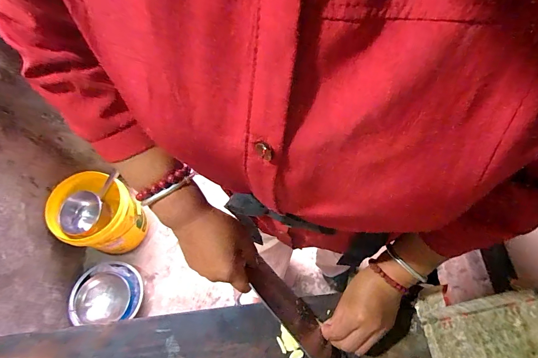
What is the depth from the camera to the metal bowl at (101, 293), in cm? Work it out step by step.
Edges: (69, 296), (143, 296)
True size across the view ≈ 27.9 cm
Size in the image = 143 - 69 = 74 px
Focal length ≈ 310 px
Distance = focal length × true size / size in the image = 310 × 27.9 / 74 = 116.9 cm
